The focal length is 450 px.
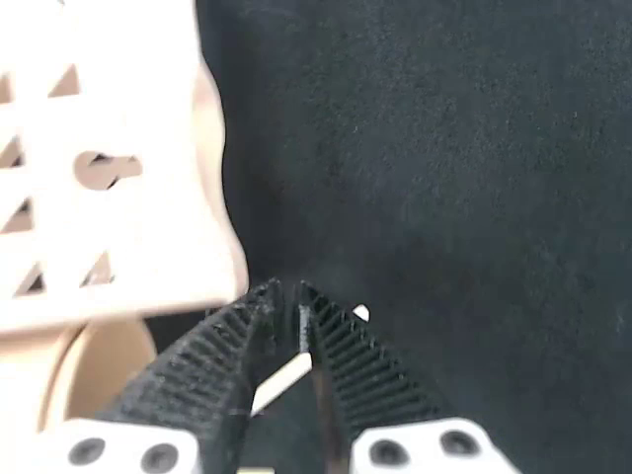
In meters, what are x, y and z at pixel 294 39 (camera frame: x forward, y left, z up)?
(0.189, 0.006, 0.081)

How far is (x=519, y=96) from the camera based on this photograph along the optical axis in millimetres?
196

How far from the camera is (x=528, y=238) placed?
7.65 inches

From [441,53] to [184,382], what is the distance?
0.17 m

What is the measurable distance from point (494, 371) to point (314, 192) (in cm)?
10.8

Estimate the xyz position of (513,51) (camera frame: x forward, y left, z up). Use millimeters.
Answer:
(196, -89, 78)

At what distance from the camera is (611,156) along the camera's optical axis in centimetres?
19.8

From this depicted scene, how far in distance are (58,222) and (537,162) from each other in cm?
19.0

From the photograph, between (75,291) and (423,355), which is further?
(423,355)

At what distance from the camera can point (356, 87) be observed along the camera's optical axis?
191mm

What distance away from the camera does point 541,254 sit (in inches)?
7.66

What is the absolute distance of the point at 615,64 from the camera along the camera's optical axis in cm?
20.0

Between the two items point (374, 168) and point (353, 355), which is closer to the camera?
point (353, 355)

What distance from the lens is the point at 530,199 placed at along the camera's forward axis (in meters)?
0.20

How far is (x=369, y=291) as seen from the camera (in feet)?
0.62

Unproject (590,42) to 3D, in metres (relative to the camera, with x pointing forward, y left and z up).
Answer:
(0.199, -0.124, 0.084)

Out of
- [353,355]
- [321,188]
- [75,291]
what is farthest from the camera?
[321,188]

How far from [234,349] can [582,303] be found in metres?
0.16

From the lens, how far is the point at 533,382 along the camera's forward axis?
193 mm

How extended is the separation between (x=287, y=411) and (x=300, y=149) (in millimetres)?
108

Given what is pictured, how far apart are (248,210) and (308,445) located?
100 millimetres

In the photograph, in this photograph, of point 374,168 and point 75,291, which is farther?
point 374,168

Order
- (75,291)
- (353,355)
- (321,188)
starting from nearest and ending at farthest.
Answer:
(353,355) < (75,291) < (321,188)
